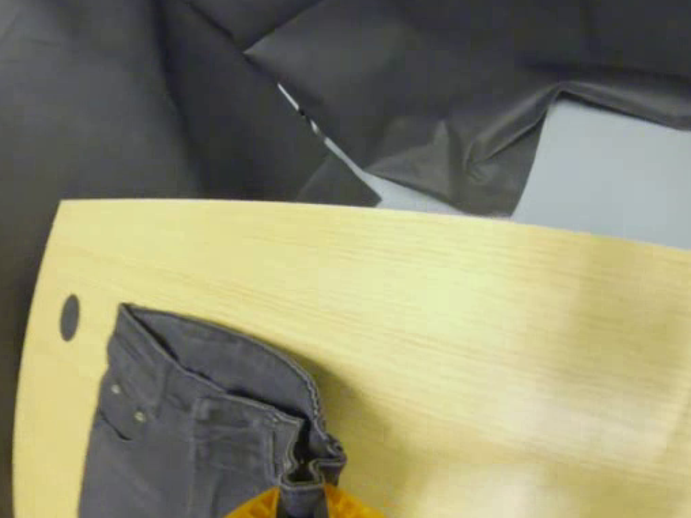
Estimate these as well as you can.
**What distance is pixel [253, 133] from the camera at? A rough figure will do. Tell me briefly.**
Along the camera's viewing axis, pixel [253, 133] is 772mm out.

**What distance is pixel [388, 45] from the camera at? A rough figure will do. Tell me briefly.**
Along the camera's viewing axis, pixel [388, 45] is 747mm out.

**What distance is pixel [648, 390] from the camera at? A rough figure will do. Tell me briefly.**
Along the camera's viewing axis, pixel [648, 390] is 129mm out.

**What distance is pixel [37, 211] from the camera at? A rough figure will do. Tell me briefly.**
Along the camera's viewing axis, pixel [37, 211] is 478mm out.

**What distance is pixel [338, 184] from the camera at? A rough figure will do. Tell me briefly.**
Along the camera's viewing axis, pixel [338, 184] is 1087mm out.

